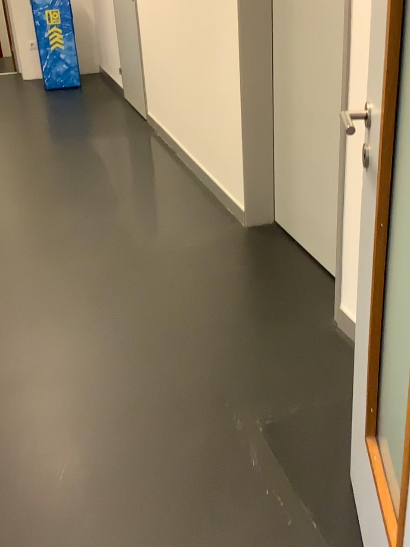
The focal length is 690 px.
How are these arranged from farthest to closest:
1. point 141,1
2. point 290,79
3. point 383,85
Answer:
point 141,1
point 290,79
point 383,85

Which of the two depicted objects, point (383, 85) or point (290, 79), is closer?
point (383, 85)

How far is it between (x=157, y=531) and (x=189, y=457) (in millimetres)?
285

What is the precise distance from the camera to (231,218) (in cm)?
364

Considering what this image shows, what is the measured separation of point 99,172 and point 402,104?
336 centimetres

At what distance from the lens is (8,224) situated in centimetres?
365

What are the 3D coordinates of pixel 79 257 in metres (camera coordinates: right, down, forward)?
(-0.59, -0.08, 3.26)

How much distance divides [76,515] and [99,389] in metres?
0.56

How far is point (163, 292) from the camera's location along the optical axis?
9.53ft

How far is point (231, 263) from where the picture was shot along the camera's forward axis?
10.2ft

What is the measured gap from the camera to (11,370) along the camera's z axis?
8.03 ft

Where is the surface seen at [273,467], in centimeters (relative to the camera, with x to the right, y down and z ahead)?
(19, 55, 195)

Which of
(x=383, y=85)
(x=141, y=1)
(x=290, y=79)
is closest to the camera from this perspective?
(x=383, y=85)

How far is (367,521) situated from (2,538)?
0.91 meters

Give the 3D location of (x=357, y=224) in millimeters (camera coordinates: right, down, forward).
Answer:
(342, -110, 1534)

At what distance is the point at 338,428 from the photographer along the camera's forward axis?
2.07 meters

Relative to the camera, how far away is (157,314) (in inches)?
108

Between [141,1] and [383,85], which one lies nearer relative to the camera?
[383,85]

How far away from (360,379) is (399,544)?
48 centimetres

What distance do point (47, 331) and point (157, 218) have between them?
1176mm

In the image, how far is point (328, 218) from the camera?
2907 mm

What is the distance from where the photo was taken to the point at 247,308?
108 inches
